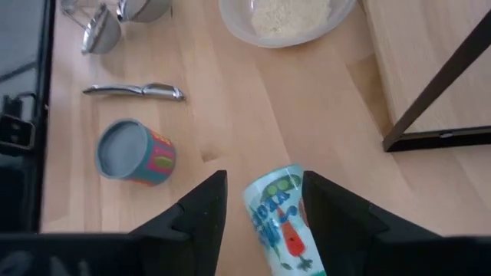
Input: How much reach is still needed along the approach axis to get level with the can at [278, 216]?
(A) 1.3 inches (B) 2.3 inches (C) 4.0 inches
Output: B
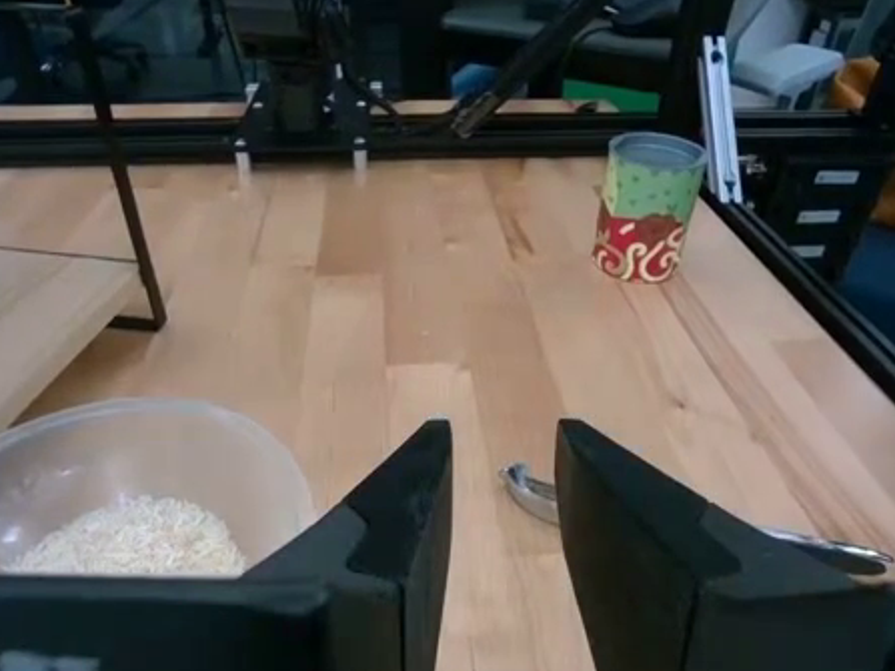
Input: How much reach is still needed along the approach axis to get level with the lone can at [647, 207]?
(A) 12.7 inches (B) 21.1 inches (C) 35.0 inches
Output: A
